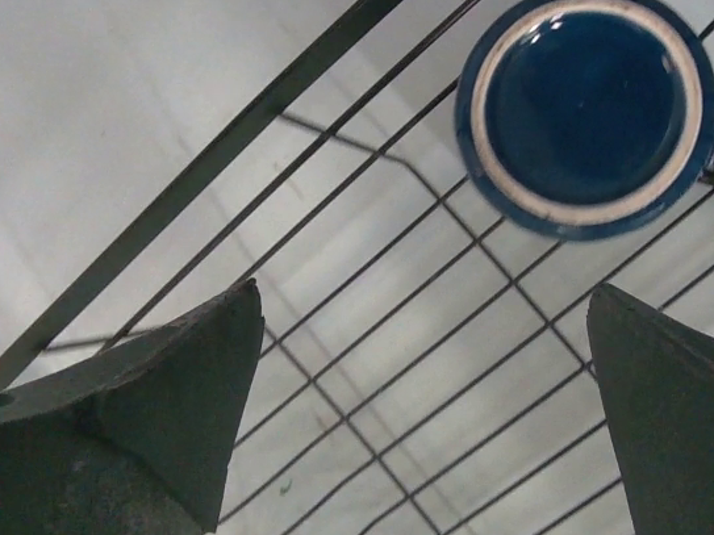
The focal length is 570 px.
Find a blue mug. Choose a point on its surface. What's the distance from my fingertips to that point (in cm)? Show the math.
Where the fingertips would meet: pixel (423, 296), depth ≈ 14.9 cm
Blue mug: pixel (589, 136), depth ≈ 18.1 cm
Ahead = object depth - fingertip depth = 18.1 - 14.9 = 3.2 cm
Right of the fingertips ≈ 5.3 cm
Down from the fingertips ≈ -4.7 cm
Total distance = √(ahead² + right² + down²) = √(3.2² + 5.3² + (-4.7)²) = 7.8 cm
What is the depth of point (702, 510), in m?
0.088
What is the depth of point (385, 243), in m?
0.301
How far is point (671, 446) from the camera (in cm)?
9.9
